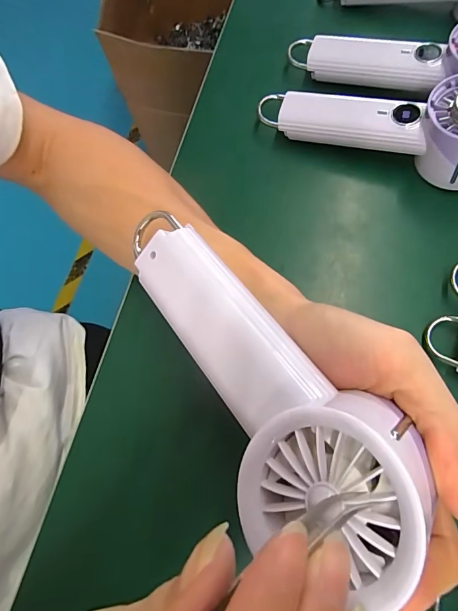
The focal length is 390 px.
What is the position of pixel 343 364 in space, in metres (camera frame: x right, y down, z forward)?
(0.048, 0.024, 0.158)

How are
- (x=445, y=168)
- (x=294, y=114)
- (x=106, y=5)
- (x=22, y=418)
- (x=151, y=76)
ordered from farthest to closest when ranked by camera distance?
(x=106, y=5), (x=151, y=76), (x=22, y=418), (x=294, y=114), (x=445, y=168)

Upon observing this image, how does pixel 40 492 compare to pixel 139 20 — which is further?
pixel 139 20

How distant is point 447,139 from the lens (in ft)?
0.808

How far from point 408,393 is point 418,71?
281mm

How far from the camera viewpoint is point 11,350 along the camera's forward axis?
15.47 inches

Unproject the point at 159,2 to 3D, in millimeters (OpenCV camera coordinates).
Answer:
(-202, -895, 1081)

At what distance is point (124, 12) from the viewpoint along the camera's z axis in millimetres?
1116

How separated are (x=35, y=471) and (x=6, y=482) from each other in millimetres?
20

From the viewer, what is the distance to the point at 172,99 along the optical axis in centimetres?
87.0

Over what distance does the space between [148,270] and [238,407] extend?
0.276 ft

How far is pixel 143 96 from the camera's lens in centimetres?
89.4

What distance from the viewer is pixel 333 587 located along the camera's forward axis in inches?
4.00

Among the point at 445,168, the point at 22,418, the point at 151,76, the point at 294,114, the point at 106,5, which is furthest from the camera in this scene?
the point at 106,5

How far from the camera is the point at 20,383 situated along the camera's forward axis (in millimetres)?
372

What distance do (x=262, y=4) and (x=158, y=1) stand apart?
93.5 cm

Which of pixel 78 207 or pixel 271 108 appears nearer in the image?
pixel 78 207

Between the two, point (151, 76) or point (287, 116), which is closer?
point (287, 116)

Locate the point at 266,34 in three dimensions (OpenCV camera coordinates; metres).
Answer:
(0.039, -0.286, 0.377)

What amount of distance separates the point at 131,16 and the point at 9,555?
1324mm

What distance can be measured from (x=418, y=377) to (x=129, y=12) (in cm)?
138.3

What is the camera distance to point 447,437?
136 mm

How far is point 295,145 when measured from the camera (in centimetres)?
32.5
